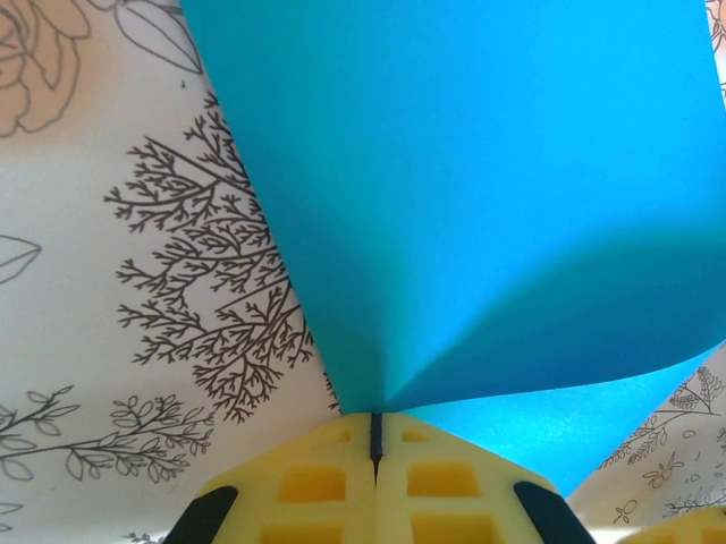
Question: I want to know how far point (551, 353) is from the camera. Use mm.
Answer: ~101 millimetres

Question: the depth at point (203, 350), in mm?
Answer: ~76 millimetres

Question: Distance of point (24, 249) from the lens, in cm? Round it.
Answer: ~6 centimetres

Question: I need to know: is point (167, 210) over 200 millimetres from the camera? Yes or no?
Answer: No

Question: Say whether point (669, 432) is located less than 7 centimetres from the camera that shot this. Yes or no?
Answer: No

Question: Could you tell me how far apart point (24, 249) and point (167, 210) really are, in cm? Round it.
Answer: ~2 centimetres

